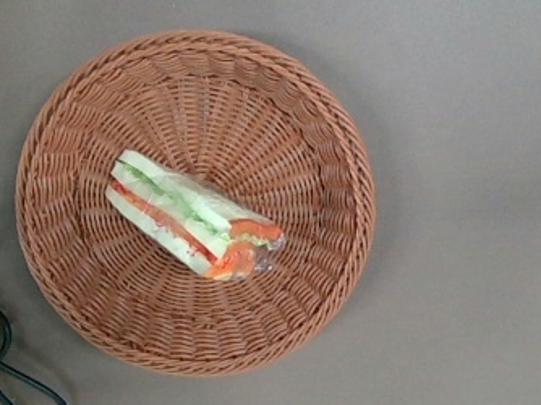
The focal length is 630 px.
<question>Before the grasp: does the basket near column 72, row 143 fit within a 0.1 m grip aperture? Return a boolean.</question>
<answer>false</answer>
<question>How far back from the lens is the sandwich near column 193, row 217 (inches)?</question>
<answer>Close to 18.2 in.</answer>
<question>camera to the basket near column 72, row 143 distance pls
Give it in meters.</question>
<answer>Approximately 0.528 m.</answer>
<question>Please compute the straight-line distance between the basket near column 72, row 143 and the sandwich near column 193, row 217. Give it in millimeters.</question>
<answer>I'd say 142 mm.</answer>
